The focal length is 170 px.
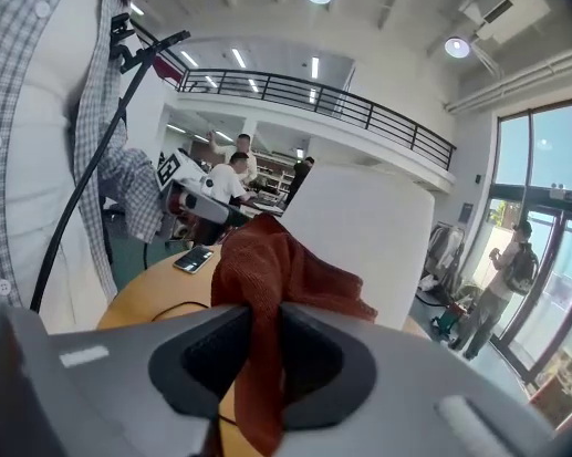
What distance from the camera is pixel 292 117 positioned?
3.28 m

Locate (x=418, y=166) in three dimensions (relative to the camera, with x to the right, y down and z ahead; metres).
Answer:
(2.938, -1.321, 3.060)

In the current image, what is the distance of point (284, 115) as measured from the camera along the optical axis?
327.0 centimetres

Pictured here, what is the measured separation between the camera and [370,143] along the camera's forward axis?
10.348ft

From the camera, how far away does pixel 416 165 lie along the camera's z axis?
306.3 cm

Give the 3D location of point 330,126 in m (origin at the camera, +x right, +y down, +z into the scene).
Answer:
(0.983, -2.164, 3.207)

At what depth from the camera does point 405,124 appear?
3.13m

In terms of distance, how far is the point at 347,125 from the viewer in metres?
3.10

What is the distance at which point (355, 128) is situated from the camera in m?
3.10

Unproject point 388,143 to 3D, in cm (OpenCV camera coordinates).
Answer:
(220.4, -176.7, 303.6)

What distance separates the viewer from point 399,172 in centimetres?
343.2

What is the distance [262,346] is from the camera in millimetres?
81
